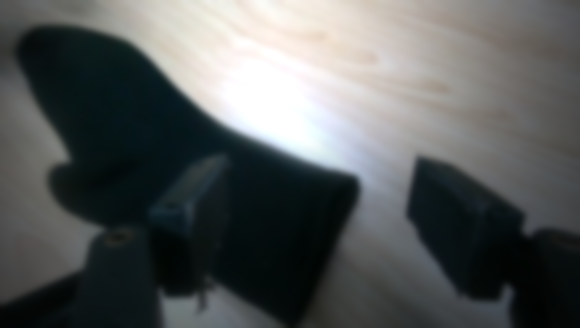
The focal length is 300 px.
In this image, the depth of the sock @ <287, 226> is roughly 0.127 meters.
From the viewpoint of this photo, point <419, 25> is 0.211 meters away.
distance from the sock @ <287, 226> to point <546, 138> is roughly 0.151 meters
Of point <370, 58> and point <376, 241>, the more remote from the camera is point <370, 58>.
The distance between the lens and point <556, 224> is 0.142 meters.
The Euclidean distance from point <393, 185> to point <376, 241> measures 0.032 meters.
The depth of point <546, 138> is 0.162 meters.
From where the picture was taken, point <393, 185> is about 0.160 meters away.
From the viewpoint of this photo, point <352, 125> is 0.179 meters away.
